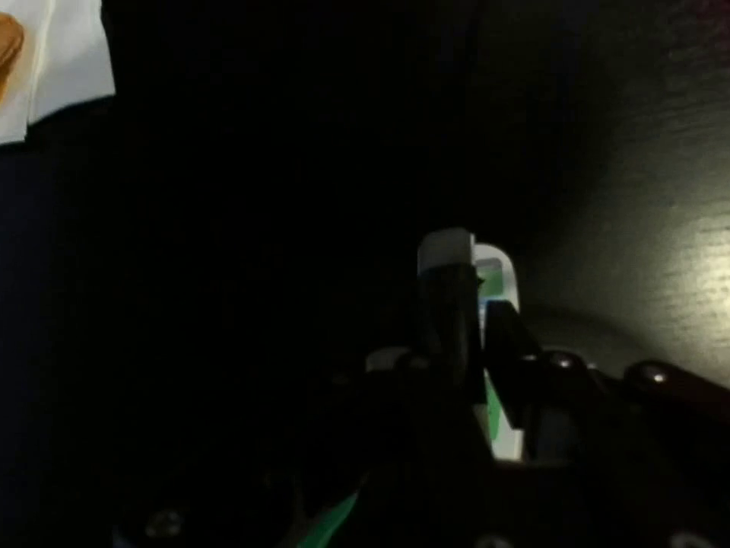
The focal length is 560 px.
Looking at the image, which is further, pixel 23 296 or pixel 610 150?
pixel 23 296

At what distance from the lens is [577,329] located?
9.37 inches

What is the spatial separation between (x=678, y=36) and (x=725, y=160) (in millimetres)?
71

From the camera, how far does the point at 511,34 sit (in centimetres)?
29.5

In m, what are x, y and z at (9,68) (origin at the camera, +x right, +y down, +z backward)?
(-0.221, -0.127, -0.345)

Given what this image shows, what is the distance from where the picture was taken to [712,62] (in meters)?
0.27

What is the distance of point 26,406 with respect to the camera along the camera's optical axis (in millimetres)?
279

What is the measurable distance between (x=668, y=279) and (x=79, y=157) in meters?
0.32

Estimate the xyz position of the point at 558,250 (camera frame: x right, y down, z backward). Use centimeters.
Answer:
(8.7, -1.0, -25.1)

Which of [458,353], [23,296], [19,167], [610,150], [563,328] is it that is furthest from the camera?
[19,167]

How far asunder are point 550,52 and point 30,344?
0.31 meters

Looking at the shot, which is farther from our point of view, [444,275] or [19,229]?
[19,229]

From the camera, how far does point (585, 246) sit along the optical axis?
0.818 ft

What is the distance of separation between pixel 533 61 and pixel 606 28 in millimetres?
40

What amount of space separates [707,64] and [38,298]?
0.36m

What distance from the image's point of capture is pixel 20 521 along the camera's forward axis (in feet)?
0.85

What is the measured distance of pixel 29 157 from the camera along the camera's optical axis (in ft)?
1.09

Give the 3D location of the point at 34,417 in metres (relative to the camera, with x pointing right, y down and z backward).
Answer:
(-0.164, 0.071, -0.276)

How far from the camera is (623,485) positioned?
0.08 metres

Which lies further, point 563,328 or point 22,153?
point 22,153

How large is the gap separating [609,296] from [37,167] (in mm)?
319

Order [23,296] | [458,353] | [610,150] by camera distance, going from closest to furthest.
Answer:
[458,353] < [610,150] < [23,296]

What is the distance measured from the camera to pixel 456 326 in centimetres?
16.3
